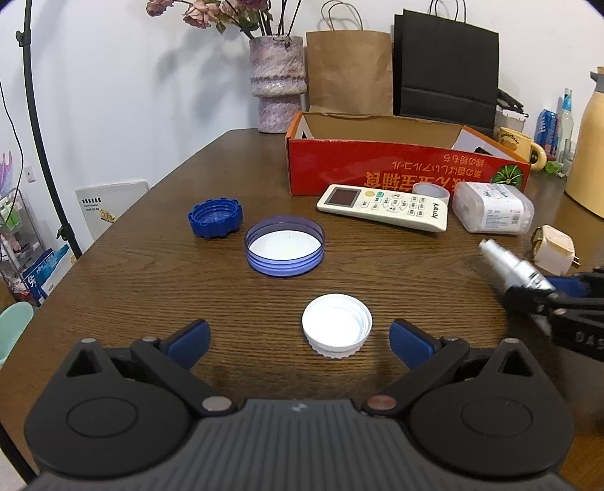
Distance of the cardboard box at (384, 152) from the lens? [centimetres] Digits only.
28.7

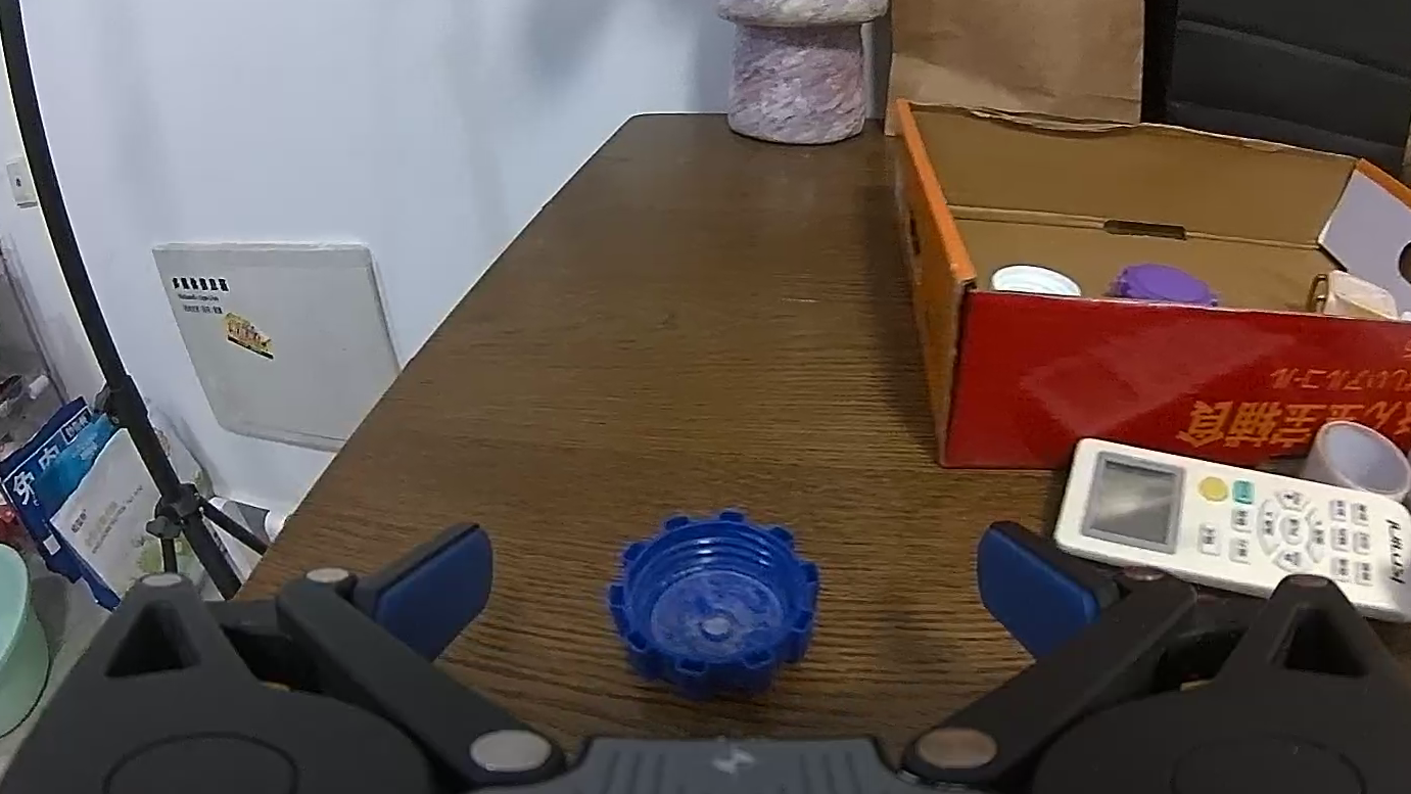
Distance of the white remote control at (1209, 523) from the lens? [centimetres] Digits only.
19.7

